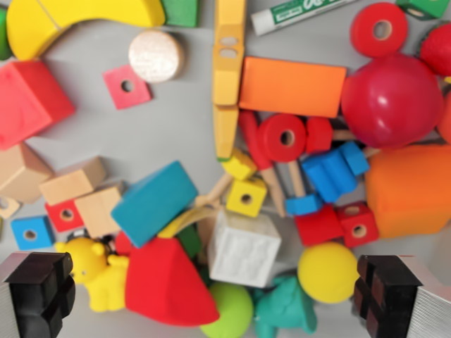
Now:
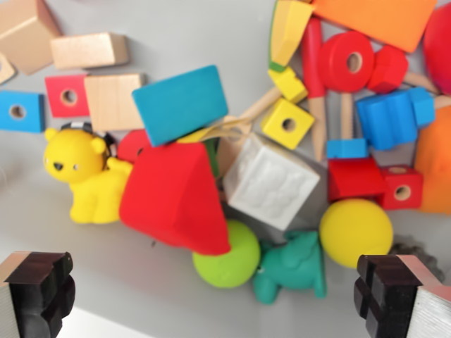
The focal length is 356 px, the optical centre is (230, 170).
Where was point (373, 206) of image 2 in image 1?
[338, 247]
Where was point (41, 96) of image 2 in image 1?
[45, 218]
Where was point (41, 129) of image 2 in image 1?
[52, 242]
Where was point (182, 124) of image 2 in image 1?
[159, 221]
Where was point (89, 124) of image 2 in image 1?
[87, 231]
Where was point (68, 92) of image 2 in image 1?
[65, 210]
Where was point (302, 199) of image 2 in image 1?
[271, 260]
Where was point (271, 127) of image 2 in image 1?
[232, 204]
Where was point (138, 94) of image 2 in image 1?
[116, 211]
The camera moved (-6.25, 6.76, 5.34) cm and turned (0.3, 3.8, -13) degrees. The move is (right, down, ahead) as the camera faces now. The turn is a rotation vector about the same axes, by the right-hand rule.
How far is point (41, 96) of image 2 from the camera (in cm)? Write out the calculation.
In image 1: (45, 218)
Lens distortion: small
Without the rotation = (45, 218) rotated by (-0.3, -3.8, 13) degrees = (7, 175)
Disparity in y = 175 - 96 = 79 px
Pixels from centre = 175 - 170 = 5 px
Depth = (focal length · move down - pixels from centre · move ahead) / disparity = (356 · 6.76 - 5 · 5.34) / 79 = (2406.56 - 26.7) / 79 = 2379.86 / 79 = 30.1 cm
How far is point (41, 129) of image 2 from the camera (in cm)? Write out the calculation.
In image 1: (52, 242)
Lens distortion: small
Without the rotation = (52, 242) rotated by (-0.3, -3.8, 13) degrees = (9, 200)
Disparity in y = 200 - 129 = 71 px
Pixels from centre = 200 - 170 = 30 px
Depth = (focal length · move down - pixels from centre · move ahead) / disparity = (356 · 6.76 - 30 · 5.34) / 71 = (2406.56 - 160.2) / 71 = 2246.36 / 71 = 31.6 cm
